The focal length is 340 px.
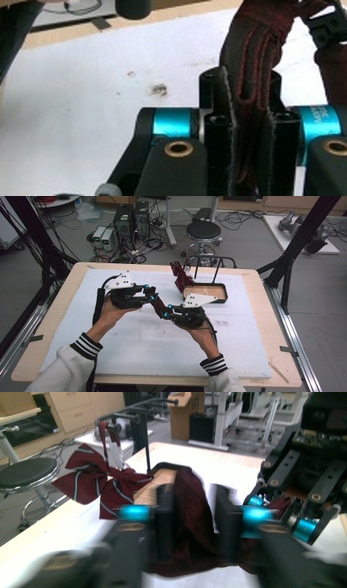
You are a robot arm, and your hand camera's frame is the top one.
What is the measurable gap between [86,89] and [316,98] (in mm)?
254

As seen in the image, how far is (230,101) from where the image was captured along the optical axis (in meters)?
0.095

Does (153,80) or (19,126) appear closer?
(19,126)

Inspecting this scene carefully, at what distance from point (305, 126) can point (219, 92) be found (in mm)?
26

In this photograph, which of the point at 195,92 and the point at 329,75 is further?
the point at 195,92

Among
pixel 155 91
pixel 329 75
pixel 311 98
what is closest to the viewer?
pixel 329 75

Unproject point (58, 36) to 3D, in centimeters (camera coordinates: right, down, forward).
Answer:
(-17.1, -9.3, 51.8)

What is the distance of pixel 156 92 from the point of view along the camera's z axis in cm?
37.8

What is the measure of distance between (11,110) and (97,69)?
0.106 metres

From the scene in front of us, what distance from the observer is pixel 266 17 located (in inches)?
3.76

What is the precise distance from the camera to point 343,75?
10.7cm

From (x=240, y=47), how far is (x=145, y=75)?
31.4 cm

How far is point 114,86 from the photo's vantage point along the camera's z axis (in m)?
0.394

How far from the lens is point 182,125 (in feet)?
0.296

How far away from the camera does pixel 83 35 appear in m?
0.516

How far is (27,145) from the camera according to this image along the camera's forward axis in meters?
0.332

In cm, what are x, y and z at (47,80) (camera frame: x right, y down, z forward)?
(-15.1, -2.2, 42.0)

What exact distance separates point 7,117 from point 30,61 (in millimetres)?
114

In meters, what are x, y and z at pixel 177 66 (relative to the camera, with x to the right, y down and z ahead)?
(0.006, -0.040, 0.416)

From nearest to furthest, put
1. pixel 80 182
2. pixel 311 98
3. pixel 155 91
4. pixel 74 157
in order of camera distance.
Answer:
pixel 80 182 < pixel 74 157 < pixel 311 98 < pixel 155 91

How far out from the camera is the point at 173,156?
0.229ft

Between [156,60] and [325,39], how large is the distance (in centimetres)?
33.8

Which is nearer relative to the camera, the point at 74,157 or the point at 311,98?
the point at 74,157
